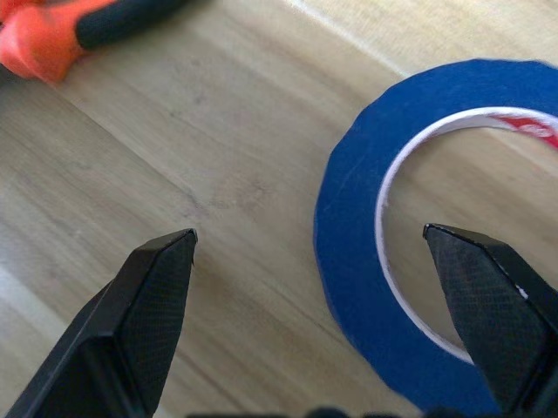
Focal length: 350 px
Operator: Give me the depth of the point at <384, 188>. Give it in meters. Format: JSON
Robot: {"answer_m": 0.107}
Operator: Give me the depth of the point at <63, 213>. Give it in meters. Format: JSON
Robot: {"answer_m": 0.114}
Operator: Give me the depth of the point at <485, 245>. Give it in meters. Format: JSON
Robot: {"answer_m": 0.077}
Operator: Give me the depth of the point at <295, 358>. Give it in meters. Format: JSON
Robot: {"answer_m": 0.104}
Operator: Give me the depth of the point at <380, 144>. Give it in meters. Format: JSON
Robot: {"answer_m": 0.111}
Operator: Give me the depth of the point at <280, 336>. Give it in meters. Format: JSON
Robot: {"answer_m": 0.105}
